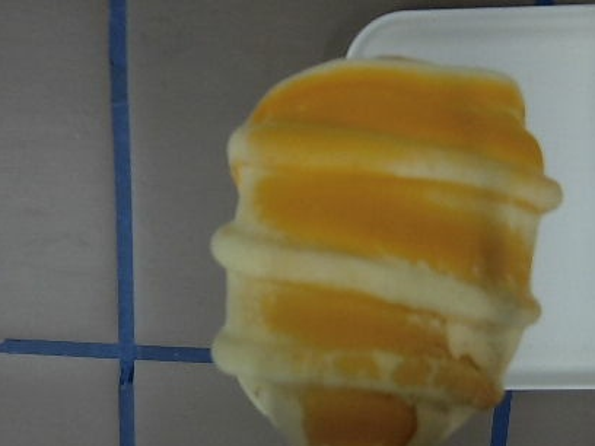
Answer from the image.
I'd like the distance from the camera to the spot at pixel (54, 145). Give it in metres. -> 0.439 metres.
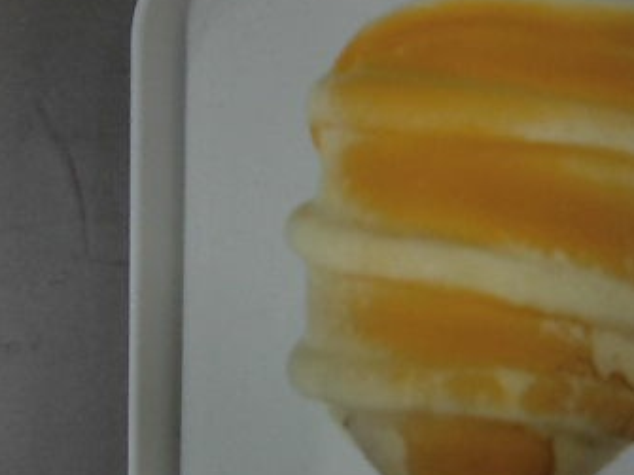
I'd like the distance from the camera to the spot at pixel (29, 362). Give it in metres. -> 0.243 metres.
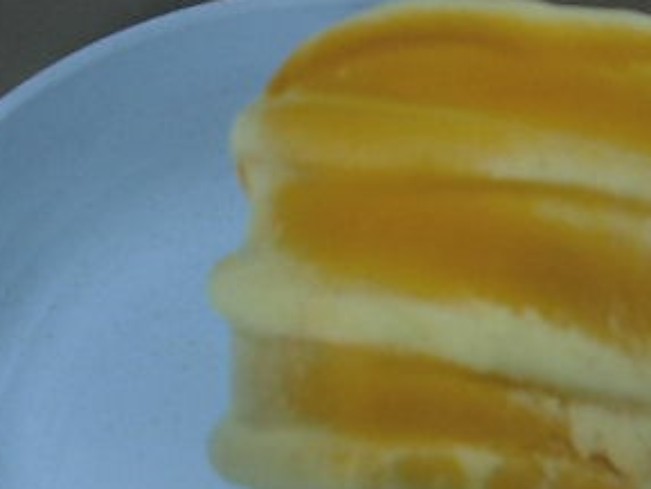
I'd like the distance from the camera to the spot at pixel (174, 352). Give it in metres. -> 0.202 metres.
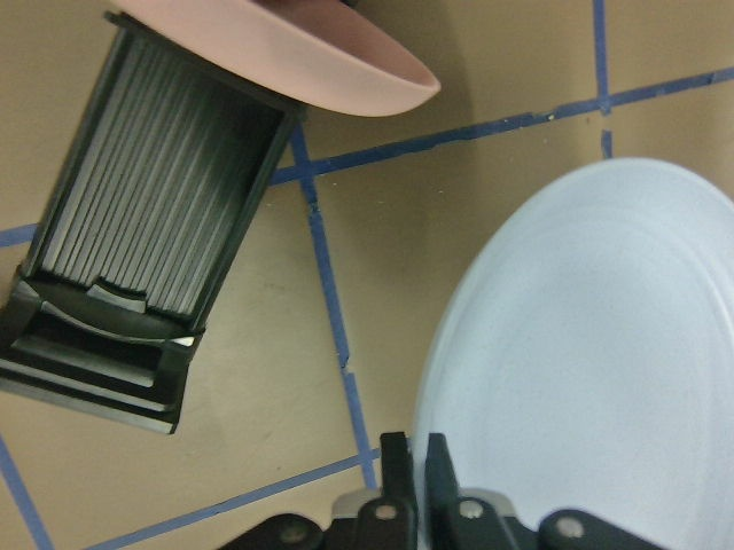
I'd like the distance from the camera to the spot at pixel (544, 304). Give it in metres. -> 0.191 metres.
